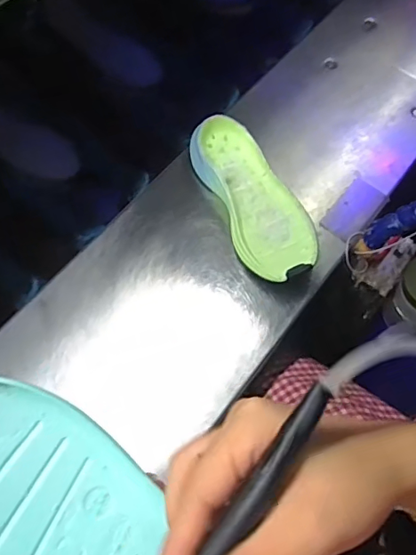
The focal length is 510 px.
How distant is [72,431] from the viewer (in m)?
0.285

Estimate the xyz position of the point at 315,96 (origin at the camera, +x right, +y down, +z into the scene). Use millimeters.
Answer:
(149, -251, 681)

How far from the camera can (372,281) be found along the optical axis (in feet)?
2.090

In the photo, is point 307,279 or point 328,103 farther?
point 328,103

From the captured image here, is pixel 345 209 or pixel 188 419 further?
pixel 345 209

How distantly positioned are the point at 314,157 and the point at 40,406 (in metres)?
0.483

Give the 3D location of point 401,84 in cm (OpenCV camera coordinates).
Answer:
(27.7, -27.5, 69.5)

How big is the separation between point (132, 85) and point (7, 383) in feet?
1.841

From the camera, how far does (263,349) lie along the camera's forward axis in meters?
0.555

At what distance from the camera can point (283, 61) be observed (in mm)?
711

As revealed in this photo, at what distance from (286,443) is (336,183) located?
1.544 ft

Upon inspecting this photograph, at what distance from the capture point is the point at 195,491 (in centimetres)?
21.6

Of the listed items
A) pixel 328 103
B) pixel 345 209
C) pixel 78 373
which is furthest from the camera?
pixel 328 103

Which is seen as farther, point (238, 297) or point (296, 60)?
point (296, 60)

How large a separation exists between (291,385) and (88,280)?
259 mm

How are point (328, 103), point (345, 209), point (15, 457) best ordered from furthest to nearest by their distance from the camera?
1. point (328, 103)
2. point (345, 209)
3. point (15, 457)

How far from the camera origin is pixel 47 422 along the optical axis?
0.281 metres

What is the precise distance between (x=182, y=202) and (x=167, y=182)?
0.034m

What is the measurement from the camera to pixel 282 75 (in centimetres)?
70.0

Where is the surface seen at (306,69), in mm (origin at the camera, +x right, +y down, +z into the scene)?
(141, -297, 700)

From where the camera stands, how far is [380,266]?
646 millimetres

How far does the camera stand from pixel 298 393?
1.925 ft

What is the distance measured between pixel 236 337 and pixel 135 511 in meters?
0.293
